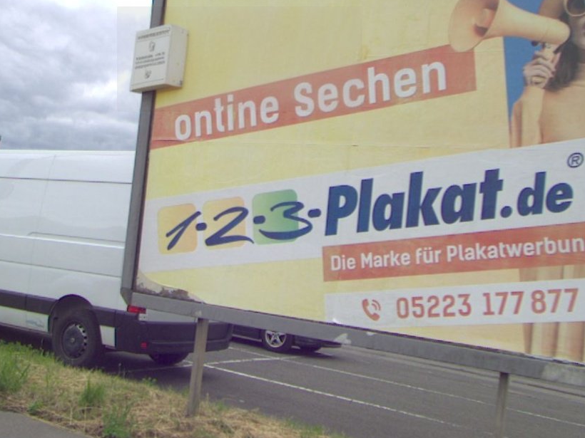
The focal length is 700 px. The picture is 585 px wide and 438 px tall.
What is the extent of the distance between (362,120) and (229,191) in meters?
1.16

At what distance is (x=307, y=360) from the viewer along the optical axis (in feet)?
40.2

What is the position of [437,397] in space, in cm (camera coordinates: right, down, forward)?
(199, 241, 1001)

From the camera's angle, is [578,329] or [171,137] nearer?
[578,329]

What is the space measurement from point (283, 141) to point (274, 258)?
864 millimetres

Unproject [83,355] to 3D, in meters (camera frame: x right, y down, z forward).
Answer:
(-2.31, 1.45, 7.50)

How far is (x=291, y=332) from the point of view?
17.0 feet

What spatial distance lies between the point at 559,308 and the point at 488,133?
3.86ft

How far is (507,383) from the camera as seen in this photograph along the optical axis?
4688mm

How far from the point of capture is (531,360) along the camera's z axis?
4.52 m

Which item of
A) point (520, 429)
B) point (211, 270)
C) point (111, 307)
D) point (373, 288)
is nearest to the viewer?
point (373, 288)

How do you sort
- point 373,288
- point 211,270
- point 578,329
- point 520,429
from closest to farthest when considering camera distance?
point 578,329, point 373,288, point 211,270, point 520,429

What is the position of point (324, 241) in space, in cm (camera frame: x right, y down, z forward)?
(22, 16, 523)

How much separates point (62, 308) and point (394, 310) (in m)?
4.50

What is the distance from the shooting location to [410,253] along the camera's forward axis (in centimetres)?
498

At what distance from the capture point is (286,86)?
5455mm

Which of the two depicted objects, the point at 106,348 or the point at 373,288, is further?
the point at 106,348

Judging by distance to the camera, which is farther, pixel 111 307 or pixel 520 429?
pixel 520 429

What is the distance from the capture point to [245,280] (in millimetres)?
5450

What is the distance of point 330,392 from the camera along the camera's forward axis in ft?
29.1

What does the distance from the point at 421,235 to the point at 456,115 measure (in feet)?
2.64

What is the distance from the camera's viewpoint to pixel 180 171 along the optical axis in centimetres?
578

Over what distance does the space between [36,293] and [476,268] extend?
17.1ft
